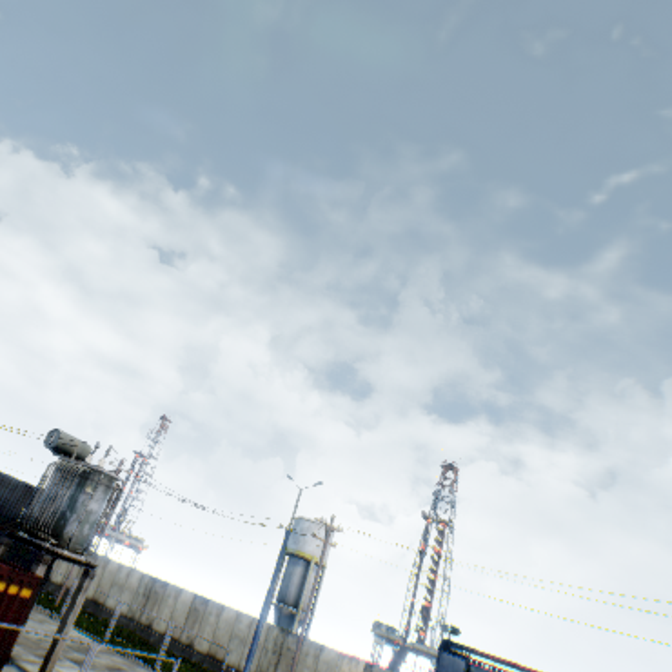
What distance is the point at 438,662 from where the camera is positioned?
36.2 meters

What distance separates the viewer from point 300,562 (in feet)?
190

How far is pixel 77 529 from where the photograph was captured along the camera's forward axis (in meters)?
19.8

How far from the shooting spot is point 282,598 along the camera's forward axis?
56.7 metres

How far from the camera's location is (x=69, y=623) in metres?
19.9

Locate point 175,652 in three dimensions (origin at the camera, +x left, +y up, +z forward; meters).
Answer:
(10.56, -19.86, 38.85)

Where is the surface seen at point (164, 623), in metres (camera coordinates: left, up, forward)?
(11.70, -18.76, 40.14)

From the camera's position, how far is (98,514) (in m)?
20.7

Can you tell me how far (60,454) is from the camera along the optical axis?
22288 millimetres

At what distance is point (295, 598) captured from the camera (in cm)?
5655

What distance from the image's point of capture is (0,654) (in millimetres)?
16056

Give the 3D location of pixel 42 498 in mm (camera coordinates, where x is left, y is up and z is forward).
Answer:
(10836, -5809, 21177)
